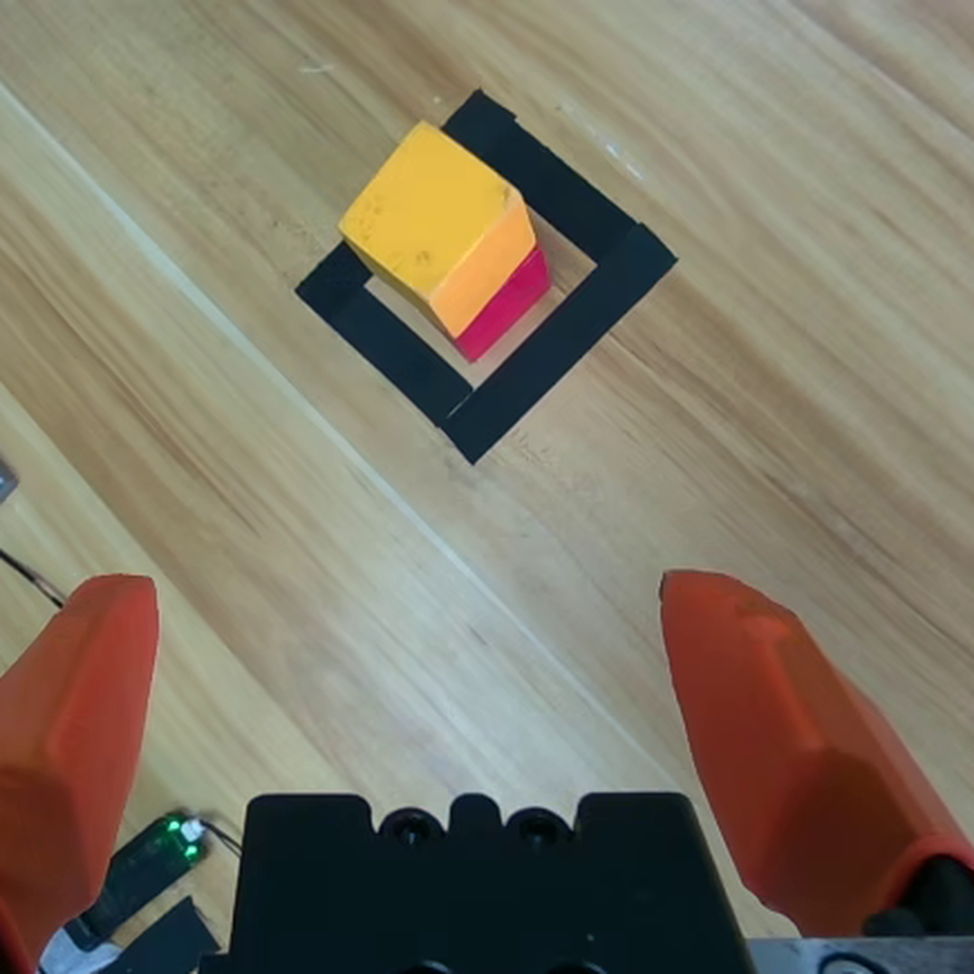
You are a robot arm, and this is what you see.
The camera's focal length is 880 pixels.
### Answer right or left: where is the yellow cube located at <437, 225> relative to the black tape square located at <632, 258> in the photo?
Left.

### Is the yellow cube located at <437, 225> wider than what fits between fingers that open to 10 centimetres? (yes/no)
No.

